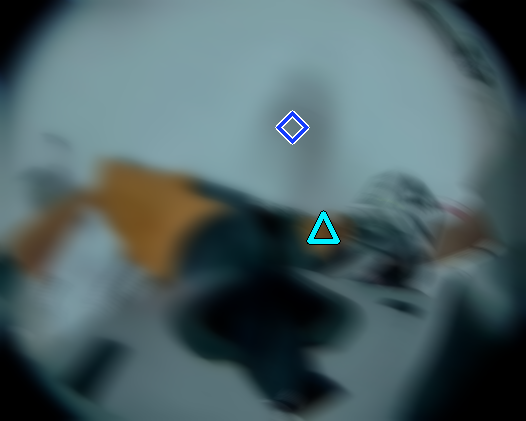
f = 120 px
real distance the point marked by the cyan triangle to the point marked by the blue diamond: 39.0 cm.
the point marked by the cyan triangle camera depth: 42.7 cm.
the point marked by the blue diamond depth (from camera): 41.2 cm.
